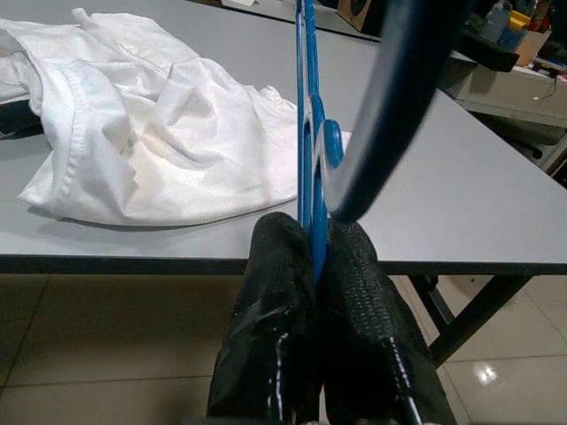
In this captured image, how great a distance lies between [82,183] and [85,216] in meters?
0.02

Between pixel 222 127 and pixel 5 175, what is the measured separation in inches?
6.69

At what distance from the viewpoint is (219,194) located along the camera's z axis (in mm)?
259

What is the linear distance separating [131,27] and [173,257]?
0.43 metres

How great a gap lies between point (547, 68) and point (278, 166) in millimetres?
1157

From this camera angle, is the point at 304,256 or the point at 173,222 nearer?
the point at 304,256

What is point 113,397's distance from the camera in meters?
0.77

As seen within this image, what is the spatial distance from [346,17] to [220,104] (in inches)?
31.51

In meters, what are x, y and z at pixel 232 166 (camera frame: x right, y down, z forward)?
(-0.041, -0.032, 0.289)

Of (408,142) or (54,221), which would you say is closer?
(408,142)

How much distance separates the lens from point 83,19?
1.519ft

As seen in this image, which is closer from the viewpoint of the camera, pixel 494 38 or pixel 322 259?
pixel 322 259

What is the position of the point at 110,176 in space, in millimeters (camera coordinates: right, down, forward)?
(-104, -18, 213)

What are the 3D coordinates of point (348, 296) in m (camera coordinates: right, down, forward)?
(0.012, 0.016, 0.062)

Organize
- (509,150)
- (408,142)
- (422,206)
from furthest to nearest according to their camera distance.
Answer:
(509,150) > (422,206) > (408,142)

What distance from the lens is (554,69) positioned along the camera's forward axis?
1.05 metres

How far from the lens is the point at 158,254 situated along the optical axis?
0.675 ft

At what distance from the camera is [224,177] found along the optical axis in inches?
10.87

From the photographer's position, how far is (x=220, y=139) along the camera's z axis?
1.033 ft

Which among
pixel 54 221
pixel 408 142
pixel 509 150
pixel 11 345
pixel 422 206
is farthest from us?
pixel 11 345

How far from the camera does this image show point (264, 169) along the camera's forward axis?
296 mm

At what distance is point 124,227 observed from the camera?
217 mm

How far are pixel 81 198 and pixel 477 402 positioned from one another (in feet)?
3.66
